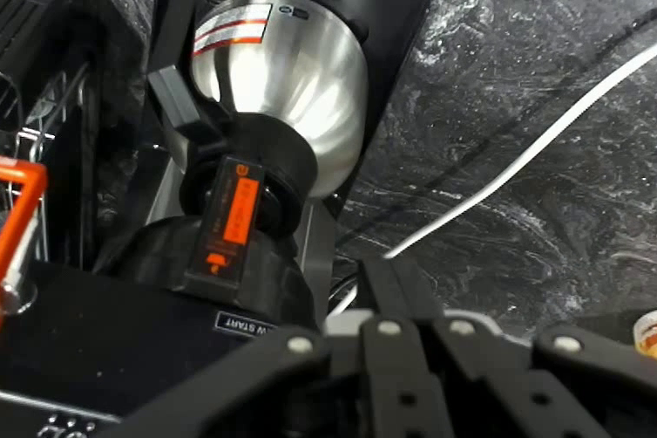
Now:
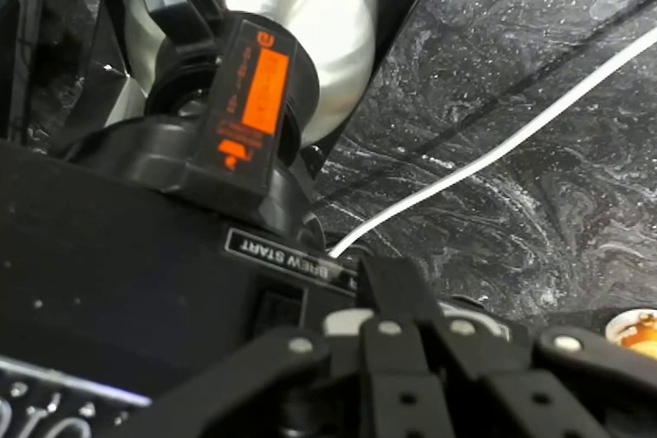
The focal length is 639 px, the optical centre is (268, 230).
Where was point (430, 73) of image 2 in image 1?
[427, 123]
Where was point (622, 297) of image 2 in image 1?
[643, 299]
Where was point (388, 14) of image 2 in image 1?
[378, 84]
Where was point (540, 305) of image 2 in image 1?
[567, 311]
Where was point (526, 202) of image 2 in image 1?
[534, 222]
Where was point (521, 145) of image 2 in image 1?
[518, 174]
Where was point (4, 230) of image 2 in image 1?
[77, 330]
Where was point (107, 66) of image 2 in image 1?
[155, 145]
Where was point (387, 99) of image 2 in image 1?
[393, 146]
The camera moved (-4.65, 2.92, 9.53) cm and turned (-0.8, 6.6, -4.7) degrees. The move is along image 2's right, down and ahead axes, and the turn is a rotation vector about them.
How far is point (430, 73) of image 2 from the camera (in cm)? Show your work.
In image 1: (427, 123)
Lens distortion: small
Without the rotation = (427, 123) rotated by (0.8, -6.6, 4.7) degrees = (359, 126)
Shift in x = 359 - 430 = -71 px
Pixels from centre = 359 - 268 = 91 px
Depth = (focal length · move right - pixels from centre · move ahead) / shift = (639 · (-4.65) - 91 · 9.53) / (-71) = (-2971.35 - 867.23) / (-71) = -3838.58 / (-71) = 54.1 cm
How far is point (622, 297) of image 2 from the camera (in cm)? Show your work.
In image 1: (643, 299)
Lens distortion: small
Without the rotation = (643, 299) rotated by (0.8, -6.6, 4.7) degrees = (543, 312)
Shift in x = 543 - 622 = -79 px
Pixels from centre = 543 - 268 = 275 px
Depth = (focal length · move right - pixels from centre · move ahead) / shift = (639 · (-4.65) - 275 · 9.53) / (-79) = (-2971.35 - 2620.75) / (-79) = -5592.1 / (-79) = 70.8 cm
